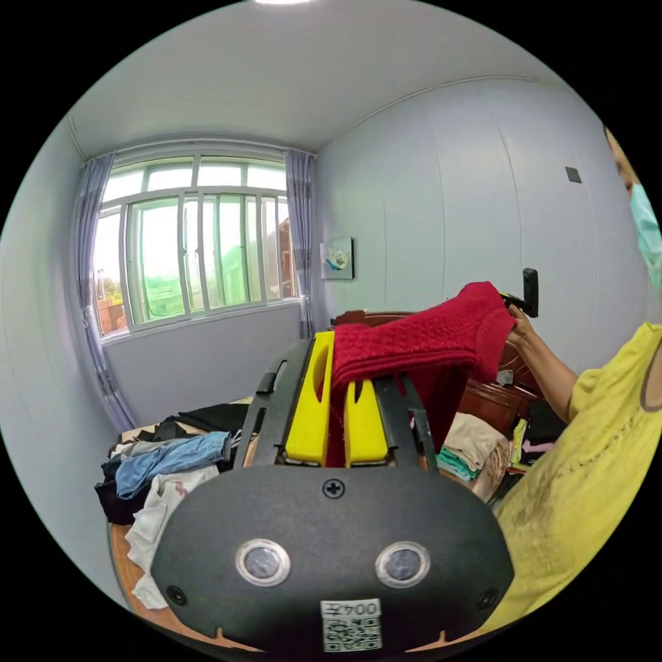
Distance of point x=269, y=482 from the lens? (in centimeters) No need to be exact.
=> ~5 cm
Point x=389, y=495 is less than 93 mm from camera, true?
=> yep
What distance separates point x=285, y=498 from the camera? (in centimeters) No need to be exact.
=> ~4 cm
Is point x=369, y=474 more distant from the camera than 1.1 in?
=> yep
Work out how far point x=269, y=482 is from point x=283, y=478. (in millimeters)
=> ~4 mm
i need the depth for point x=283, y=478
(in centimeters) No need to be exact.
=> ~5 cm
